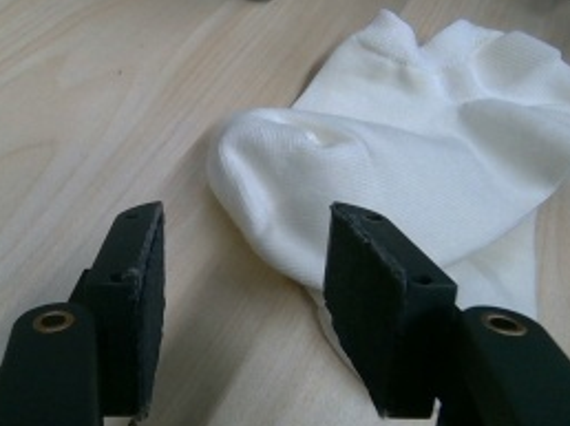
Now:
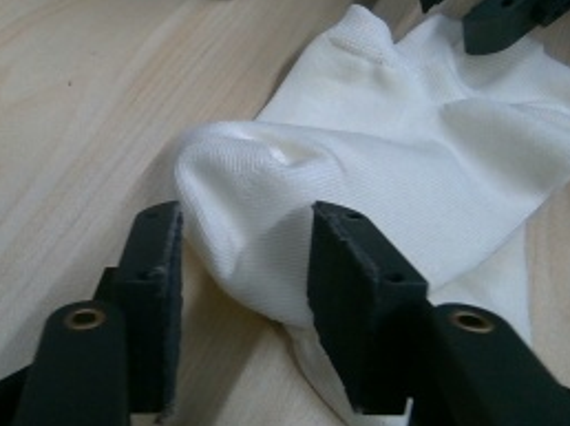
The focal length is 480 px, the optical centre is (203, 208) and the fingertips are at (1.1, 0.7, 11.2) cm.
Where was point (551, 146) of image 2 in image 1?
[560, 143]
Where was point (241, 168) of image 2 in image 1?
[280, 148]
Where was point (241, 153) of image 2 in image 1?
[280, 135]
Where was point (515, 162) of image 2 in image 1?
[527, 156]
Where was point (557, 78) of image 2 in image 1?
out of view
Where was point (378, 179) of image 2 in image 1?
[402, 163]
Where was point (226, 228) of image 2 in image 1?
[263, 200]
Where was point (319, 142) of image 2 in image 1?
[349, 128]
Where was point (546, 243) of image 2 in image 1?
[555, 236]
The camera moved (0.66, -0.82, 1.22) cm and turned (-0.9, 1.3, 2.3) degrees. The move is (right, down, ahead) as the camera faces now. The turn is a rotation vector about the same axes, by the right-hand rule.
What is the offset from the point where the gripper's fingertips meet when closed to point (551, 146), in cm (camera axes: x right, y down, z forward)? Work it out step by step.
Same point in image 1: (560, 143)
Lens distortion: small
Corrected for the turn = (560, 143) rotated by (0.9, -1.3, -2.3) degrees = (541, 123)
Shift in y = 123 - 146 = -23 px
Pixels from centre = 123 - 208 = -85 px
Depth = (focal length * move down - pixels from centre * move ahead) / shift = (480 * (-0.82) - (-85) * 1.22) / (-23) = (-393.6 - (-103.7)) / (-23) = -289.9 / (-23) = 12.6 cm
Right of the camera = (x - centre x) * depth / focal length = (551 - 203) * 12.6 / 480 = 9.1 cm
Down from the camera = (y - centre y) * depth / focal length = (146 - 208) * 12.6 / 480 = -1.6 cm
From the fingertips = (right, down, depth) - fingertips = (9.1, -1.6, 12.6) - (1.1, 0.7, 11.2) = (8.0, -2.3, 1.4) cm
Would closing now pinch that exact spot? no
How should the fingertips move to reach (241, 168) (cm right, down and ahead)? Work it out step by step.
Same point in image 1: (280, 148)
Lens distortion: small
Corrected for the turn = (280, 148) rotated by (0.9, -1.3, -2.3) degrees = (266, 138)
Shift in y = 138 - 168 = -30 px
Pixels from centre = 138 - 208 = -70 px
Depth = (focal length * move down - pixels from centre * move ahead) / shift = (480 * (-0.82) - (-70) * 1.22) / (-30) = (-393.6 - (-85.4)) / (-30) = -308.2 / (-30) = 10.3 cm
Right of the camera = (x - centre x) * depth / focal length = (241 - 203) * 10.3 / 480 = 0.8 cm
Down from the camera = (y - centre y) * depth / focal length = (168 - 208) * 10.3 / 480 = -0.9 cm
From the fingertips = (right, down, depth) - fingertips = (0.8, -0.9, 10.3) - (1.1, 0.7, 11.2) = (-0.3, -1.6, -0.9) cm
Would closing now pinch that exact spot? maybe
